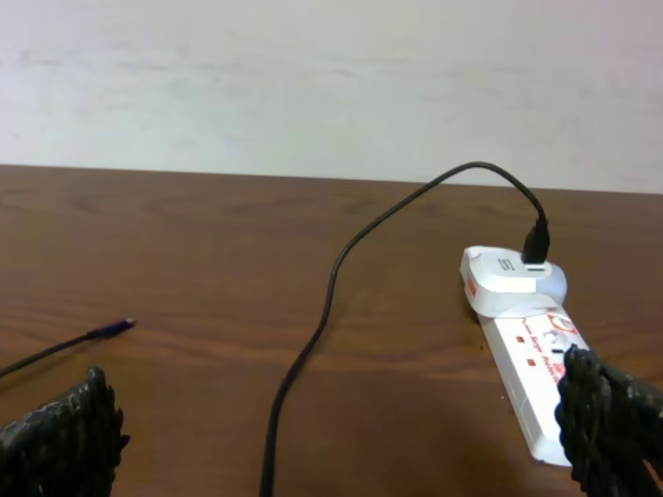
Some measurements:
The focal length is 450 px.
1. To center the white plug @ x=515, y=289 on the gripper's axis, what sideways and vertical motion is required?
Right: 5.3 inches and down: 3.6 inches
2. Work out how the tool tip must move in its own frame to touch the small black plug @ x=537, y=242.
Right: 6.2 inches, down: 2.5 inches and forward: 9.2 inches
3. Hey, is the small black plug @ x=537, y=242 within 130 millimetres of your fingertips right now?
No
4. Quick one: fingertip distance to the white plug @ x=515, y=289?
10.5 inches
